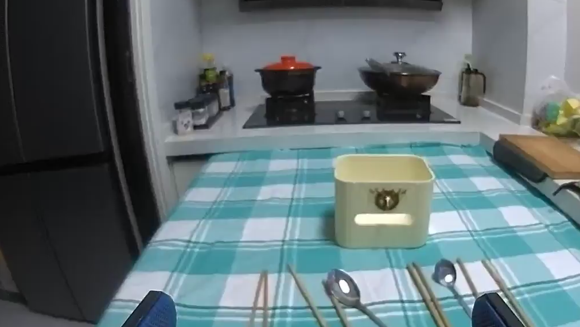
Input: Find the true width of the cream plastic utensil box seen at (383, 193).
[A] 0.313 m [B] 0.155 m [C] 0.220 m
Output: B
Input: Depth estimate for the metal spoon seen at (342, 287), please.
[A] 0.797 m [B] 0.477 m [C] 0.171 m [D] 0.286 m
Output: B
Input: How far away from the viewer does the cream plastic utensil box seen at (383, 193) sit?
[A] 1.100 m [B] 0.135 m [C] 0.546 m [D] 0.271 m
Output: C
